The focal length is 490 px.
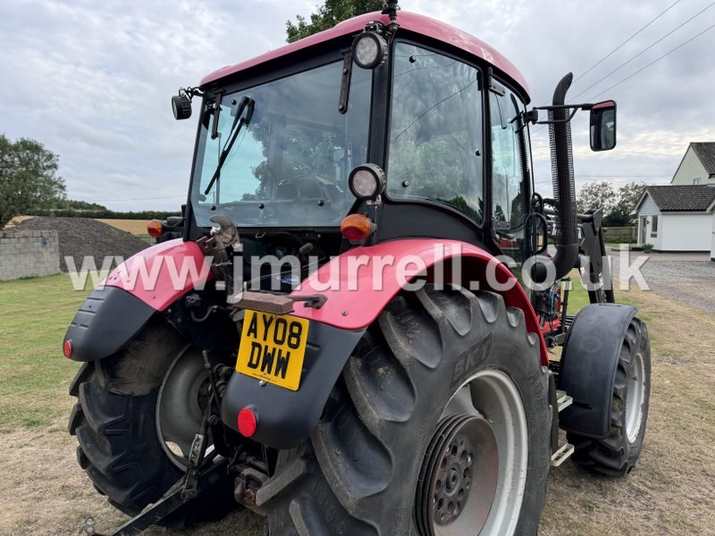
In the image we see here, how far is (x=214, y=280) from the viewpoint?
2699 mm

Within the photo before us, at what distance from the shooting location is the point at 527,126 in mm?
3201

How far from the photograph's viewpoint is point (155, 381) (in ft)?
8.56

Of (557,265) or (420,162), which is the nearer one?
(420,162)

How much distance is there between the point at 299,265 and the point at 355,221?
2.01 ft

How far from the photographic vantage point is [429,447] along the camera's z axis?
195cm

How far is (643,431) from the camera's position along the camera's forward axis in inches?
144

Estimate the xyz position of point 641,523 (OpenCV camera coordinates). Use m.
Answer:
(1.65, 1.49, 2.83)

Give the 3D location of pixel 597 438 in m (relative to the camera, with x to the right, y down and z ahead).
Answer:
(1.52, 1.08, 3.09)

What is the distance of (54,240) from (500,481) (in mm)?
19648

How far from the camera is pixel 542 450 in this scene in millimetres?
2418

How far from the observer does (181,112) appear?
300 cm

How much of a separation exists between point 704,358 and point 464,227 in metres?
5.58

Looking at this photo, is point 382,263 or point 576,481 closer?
point 382,263

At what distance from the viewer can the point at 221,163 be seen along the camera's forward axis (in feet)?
9.36

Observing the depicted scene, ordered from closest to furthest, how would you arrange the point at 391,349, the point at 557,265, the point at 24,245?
the point at 391,349
the point at 557,265
the point at 24,245

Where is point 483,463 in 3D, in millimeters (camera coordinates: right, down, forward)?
(603, 932, 2326)

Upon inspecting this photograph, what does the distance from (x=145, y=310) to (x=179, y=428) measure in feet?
2.62

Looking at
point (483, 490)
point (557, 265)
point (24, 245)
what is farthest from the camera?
point (24, 245)

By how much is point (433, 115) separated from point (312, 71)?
638mm

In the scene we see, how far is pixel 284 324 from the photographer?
1672 mm

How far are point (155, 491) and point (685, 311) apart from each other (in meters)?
10.6

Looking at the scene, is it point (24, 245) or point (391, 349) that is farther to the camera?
point (24, 245)
